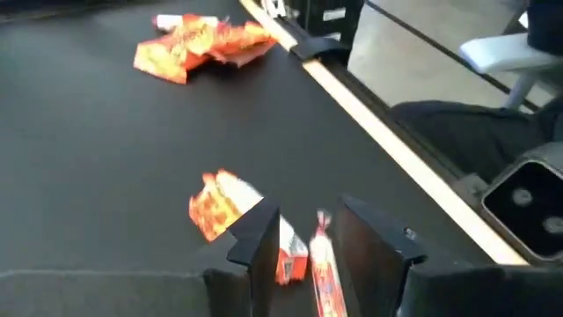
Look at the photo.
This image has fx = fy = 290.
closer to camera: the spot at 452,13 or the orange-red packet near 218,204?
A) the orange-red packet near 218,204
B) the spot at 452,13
A)
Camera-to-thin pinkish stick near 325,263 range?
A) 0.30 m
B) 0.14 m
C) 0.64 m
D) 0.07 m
B)
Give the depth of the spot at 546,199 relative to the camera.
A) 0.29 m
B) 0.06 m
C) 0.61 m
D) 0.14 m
D)
